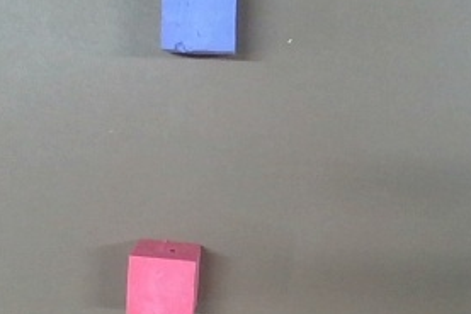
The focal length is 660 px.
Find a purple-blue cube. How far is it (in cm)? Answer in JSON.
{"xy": [198, 2], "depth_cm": 53.7}
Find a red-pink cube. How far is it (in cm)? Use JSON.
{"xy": [164, 269], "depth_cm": 58.1}
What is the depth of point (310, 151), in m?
0.61
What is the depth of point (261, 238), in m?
0.63
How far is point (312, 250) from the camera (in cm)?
63.1
